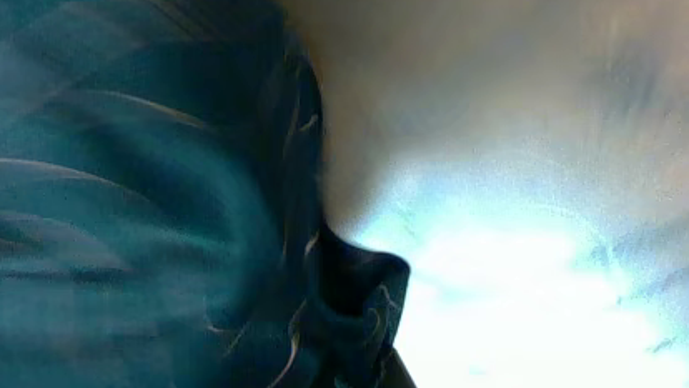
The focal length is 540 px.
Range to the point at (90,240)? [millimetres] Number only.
156

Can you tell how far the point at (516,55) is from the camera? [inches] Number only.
5.4

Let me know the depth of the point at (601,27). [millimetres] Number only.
135

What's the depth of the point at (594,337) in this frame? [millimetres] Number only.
159

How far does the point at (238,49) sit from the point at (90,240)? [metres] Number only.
0.070

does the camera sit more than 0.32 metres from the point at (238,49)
no

